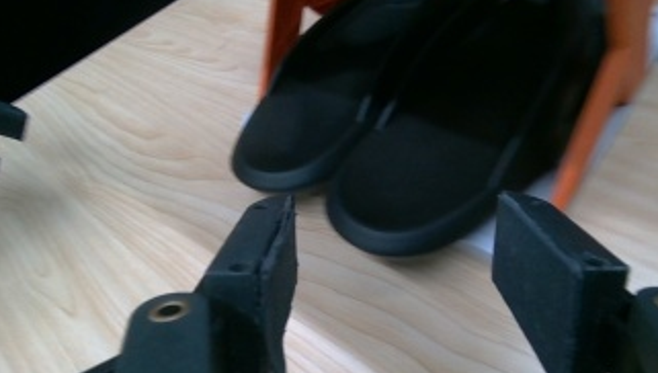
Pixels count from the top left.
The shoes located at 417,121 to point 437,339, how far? Best guess: 12.6 centimetres.
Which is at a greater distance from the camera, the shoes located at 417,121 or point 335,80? Point 335,80 is further.
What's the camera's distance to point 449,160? It's roughly 24.0 centimetres from the lens.
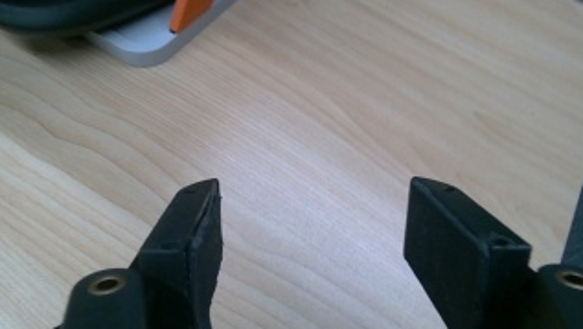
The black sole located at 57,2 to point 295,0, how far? Best guess: 16.6 centimetres.
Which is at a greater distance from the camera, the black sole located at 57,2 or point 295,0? Point 295,0 is further.
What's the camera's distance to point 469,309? It's roughly 7.4 centimetres from the lens.
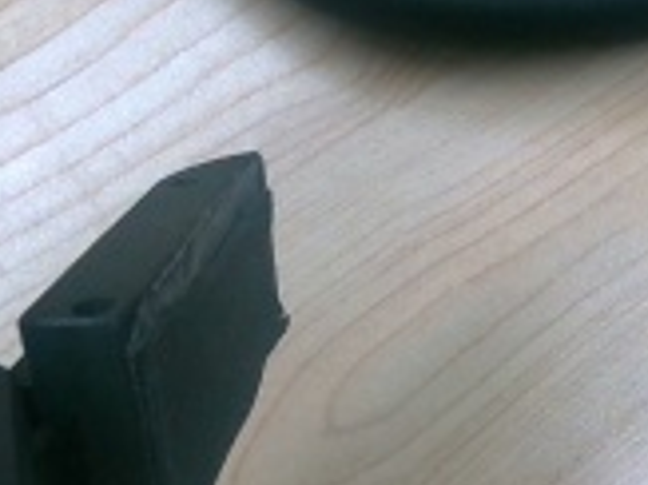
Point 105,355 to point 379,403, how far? Best guess: 10.0 centimetres.
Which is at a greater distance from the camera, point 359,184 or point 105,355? Point 359,184 is further.
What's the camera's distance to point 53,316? It's roughly 7.8 centimetres from the lens.
